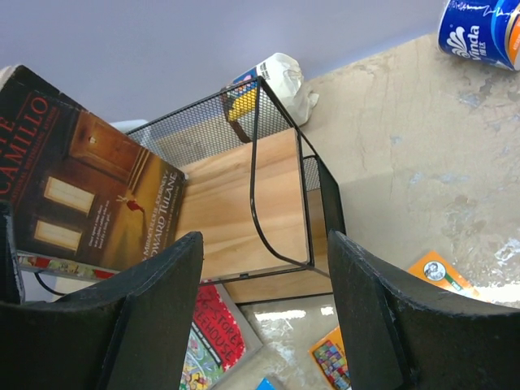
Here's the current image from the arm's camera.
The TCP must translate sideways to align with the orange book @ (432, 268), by 19.4 cm to the right.
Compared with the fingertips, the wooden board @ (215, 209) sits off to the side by 5.6 cm to the left.
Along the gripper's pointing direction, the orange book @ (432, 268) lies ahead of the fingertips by 9.2 cm.
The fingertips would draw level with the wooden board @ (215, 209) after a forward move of 14.1 cm.
